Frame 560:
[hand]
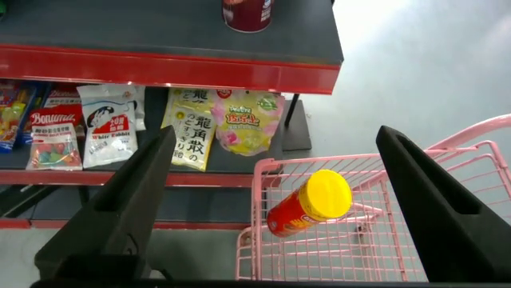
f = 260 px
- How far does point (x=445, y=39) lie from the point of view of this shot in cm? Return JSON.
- {"answer_cm": 179.3}
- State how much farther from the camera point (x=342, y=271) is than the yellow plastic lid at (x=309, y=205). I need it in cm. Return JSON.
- {"answer_cm": 68.1}
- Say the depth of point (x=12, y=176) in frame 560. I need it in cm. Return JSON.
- {"answer_cm": 65.0}
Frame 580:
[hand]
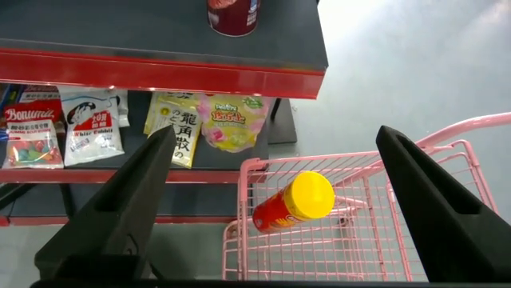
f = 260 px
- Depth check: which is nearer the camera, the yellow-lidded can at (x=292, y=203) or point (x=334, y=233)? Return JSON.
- {"answer": "yellow-lidded can at (x=292, y=203)"}
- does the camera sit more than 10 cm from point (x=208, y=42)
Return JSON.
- {"answer": true}
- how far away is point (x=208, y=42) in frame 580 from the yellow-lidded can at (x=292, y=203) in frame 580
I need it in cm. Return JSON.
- {"answer_cm": 24.4}
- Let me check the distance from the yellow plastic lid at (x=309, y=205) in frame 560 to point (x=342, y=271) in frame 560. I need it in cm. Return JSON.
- {"answer_cm": 83.8}
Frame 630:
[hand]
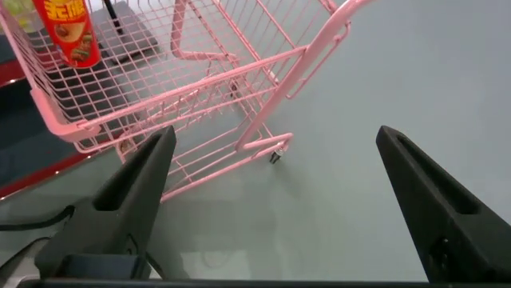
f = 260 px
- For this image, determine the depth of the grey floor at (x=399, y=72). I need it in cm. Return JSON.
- {"answer_cm": 141.5}
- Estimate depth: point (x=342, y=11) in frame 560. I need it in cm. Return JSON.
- {"answer_cm": 179.1}
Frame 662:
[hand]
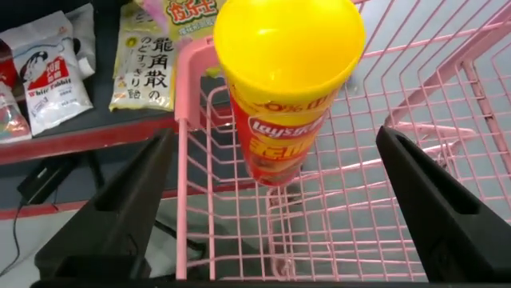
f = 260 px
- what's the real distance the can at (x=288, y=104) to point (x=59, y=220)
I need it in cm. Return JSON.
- {"answer_cm": 119.5}
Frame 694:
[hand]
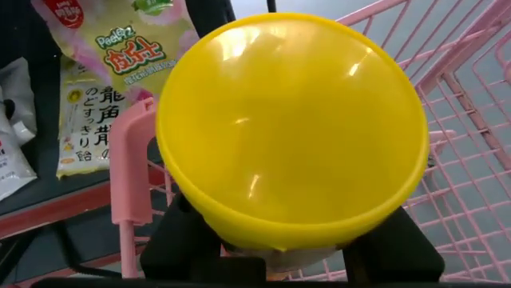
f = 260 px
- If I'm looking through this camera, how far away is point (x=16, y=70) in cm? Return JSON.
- {"answer_cm": 49.0}
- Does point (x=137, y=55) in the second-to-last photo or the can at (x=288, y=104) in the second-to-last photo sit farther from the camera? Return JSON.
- {"answer": "point (x=137, y=55) in the second-to-last photo"}
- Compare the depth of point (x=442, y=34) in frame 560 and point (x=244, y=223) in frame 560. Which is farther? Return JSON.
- {"answer": "point (x=442, y=34) in frame 560"}
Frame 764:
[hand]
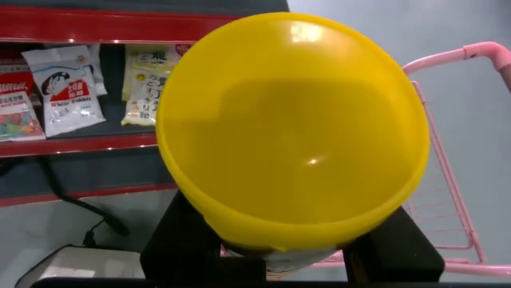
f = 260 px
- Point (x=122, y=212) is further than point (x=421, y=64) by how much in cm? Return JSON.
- {"answer_cm": 53.6}
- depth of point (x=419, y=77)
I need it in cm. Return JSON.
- {"answer_cm": 164.6}
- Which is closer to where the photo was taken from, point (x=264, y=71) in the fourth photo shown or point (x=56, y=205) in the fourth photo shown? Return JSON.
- {"answer": "point (x=264, y=71) in the fourth photo shown"}
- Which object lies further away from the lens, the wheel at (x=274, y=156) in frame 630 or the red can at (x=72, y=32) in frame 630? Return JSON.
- {"answer": "wheel"}
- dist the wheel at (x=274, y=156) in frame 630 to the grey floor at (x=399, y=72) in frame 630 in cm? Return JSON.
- {"answer_cm": 89.3}
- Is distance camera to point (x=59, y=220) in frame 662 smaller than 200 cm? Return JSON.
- {"answer": true}
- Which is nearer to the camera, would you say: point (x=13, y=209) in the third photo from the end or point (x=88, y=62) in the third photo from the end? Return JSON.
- {"answer": "point (x=88, y=62) in the third photo from the end"}
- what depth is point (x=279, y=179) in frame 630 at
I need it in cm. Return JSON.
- {"answer_cm": 108.7}
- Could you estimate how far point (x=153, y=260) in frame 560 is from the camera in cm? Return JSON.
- {"answer_cm": 103.5}
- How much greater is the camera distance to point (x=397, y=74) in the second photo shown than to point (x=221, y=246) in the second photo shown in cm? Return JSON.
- {"answer_cm": 56.5}
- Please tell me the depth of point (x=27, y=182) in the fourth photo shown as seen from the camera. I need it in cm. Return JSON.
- {"answer_cm": 91.6}
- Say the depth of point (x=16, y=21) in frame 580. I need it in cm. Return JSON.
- {"answer_cm": 29.7}
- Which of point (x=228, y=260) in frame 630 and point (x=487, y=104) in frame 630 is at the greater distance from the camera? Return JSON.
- {"answer": "point (x=487, y=104) in frame 630"}
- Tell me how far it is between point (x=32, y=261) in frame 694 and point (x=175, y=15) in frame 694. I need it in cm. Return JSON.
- {"answer_cm": 93.9}
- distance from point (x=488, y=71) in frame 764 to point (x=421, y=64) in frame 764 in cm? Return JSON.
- {"answer_cm": 178.2}
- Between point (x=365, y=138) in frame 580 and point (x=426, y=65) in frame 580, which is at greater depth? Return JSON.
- {"answer": "point (x=426, y=65) in frame 580"}
